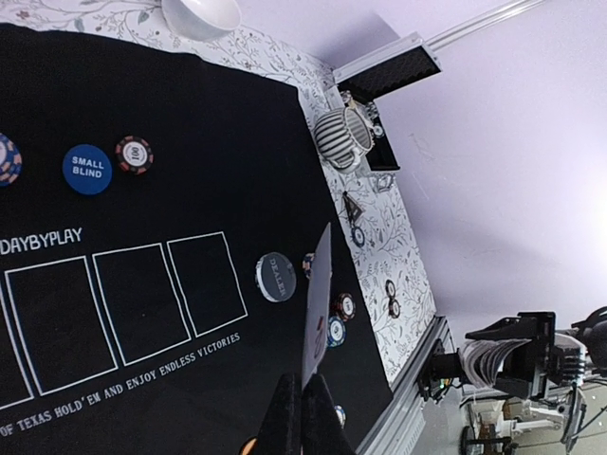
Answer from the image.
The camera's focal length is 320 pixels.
How much distance separates the camera from the spot at pixel (429, 245)? Measure in centimeters. Return JSON.
Answer: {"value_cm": 86.5}
Let me know the depth of the spot at pixel (93, 84). Measure in centimeters. Return JSON.
Answer: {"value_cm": 26.1}
What is the distance between the camera and the spot at pixel (534, 38)? Measure in centimeters. Return JSON.
Answer: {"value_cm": 59.4}
Which one is more distant from the lens: the spot at pixel (451, 27) or the spot at pixel (71, 63)? Return JSON.
Answer: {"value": "spot at pixel (451, 27)"}
From this vantage point, how far off is the spot at pixel (150, 69)? Measure in centimeters. Return JSON.
Answer: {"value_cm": 32.3}
Guess how far the spot at pixel (65, 430) is from the lens. Measure in centimeters. Return JSON.
Answer: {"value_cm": 16.2}
I'm wondering how far the spot at pixel (93, 84) is from the spot at pixel (65, 430). Measure in centimeters. Return JSON.
Answer: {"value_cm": 31.3}
